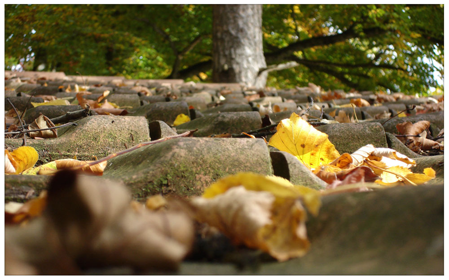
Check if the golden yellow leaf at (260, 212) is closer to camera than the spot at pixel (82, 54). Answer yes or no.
Yes.
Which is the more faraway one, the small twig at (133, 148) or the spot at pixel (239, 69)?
The spot at pixel (239, 69).
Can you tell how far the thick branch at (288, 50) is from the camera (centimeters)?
475 centimeters.
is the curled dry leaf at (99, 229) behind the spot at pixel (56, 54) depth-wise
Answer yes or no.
No.
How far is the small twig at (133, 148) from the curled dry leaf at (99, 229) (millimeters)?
256 millimeters.
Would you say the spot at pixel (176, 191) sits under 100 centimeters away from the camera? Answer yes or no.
Yes.
